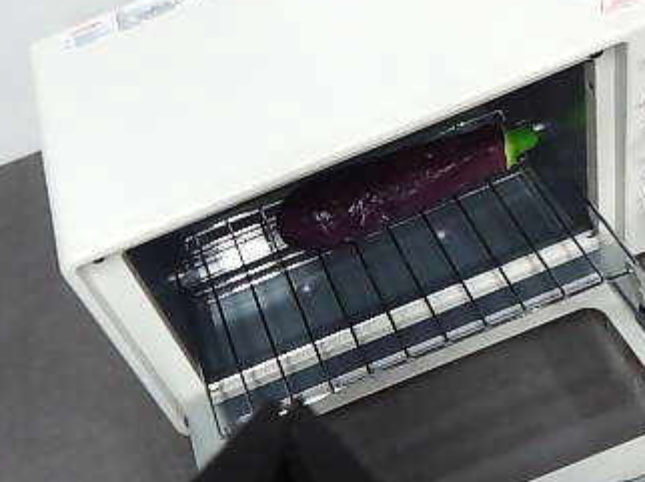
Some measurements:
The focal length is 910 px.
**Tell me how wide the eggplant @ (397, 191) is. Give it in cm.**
3.9 centimetres.

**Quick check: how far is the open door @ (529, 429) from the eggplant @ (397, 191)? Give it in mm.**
163 millimetres.

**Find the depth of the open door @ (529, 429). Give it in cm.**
54.3 centimetres.

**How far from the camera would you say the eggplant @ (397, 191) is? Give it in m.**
0.538 metres.

